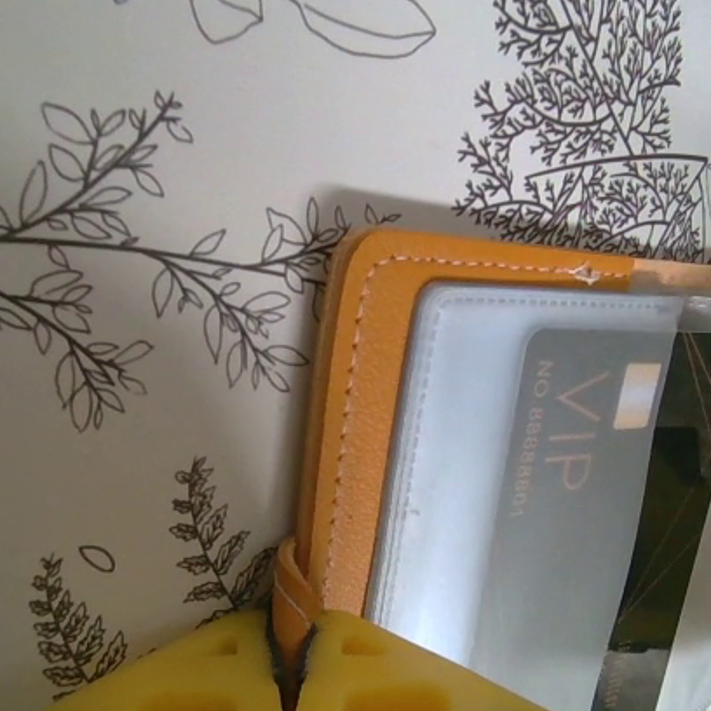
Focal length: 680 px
distance from fingertips to the card holder at pixel [506, 434]?
a. 0.044 m
b. 0.070 m
Answer:
a. 0.044 m
